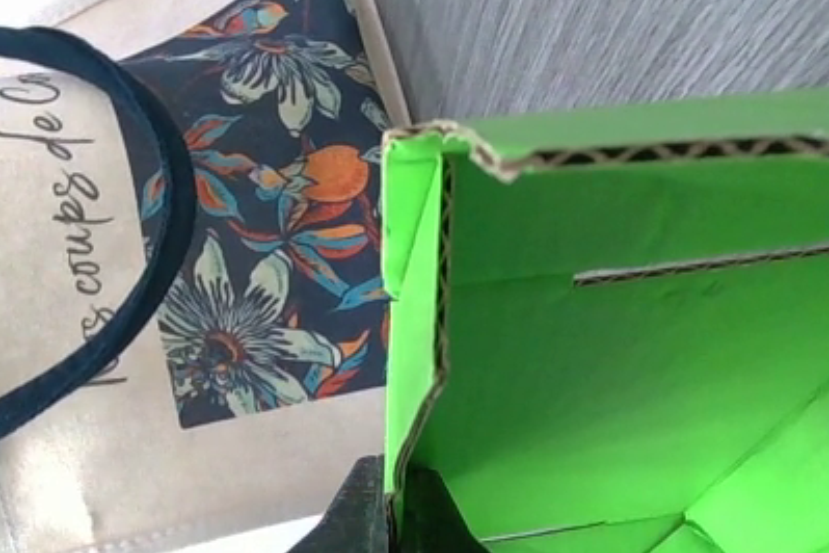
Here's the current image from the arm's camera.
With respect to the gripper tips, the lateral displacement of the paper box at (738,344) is 5 cm to the right.
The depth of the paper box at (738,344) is 13 cm.
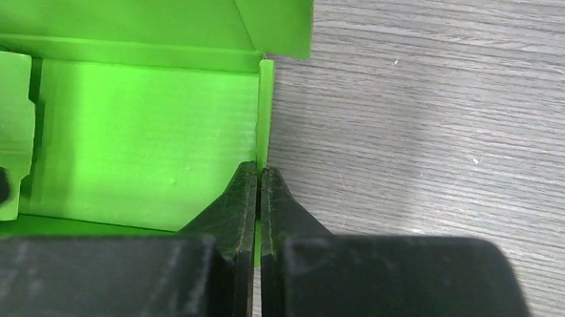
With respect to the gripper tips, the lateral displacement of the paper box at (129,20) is 5 cm to the left.
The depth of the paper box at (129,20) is 13 cm.
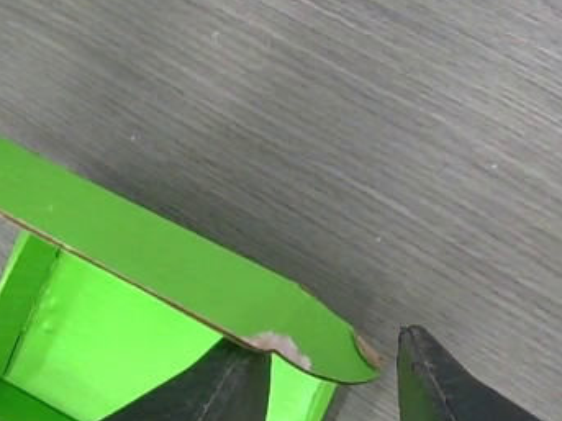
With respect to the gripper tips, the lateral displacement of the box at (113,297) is 9 cm to the left.
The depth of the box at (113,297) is 25 cm.
